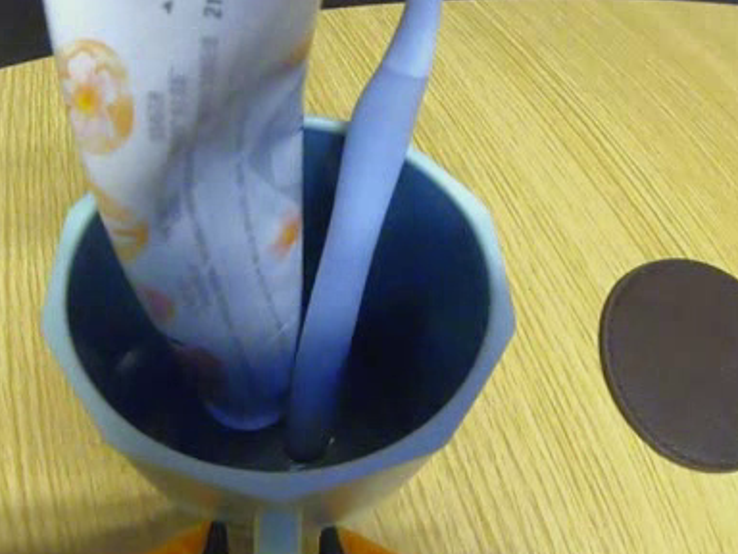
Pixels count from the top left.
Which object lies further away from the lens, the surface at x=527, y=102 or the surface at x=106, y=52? the surface at x=527, y=102
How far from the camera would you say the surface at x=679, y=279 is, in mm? ~245 millimeters
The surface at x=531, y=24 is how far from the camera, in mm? ~344 millimeters
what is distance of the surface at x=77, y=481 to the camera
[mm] ~173 millimeters
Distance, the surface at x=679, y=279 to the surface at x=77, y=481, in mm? ~251 millimeters
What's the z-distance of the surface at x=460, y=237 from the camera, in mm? ~122 millimeters
